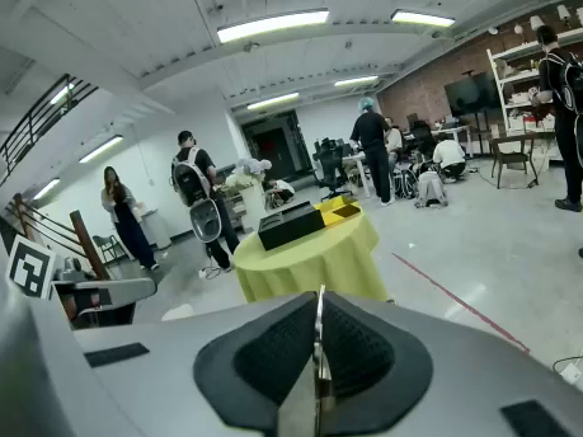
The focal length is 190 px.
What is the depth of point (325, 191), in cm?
467.9
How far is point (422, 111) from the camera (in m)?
4.67
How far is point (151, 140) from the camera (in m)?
3.05
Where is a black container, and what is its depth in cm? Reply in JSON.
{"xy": [291, 228], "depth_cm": 72.2}
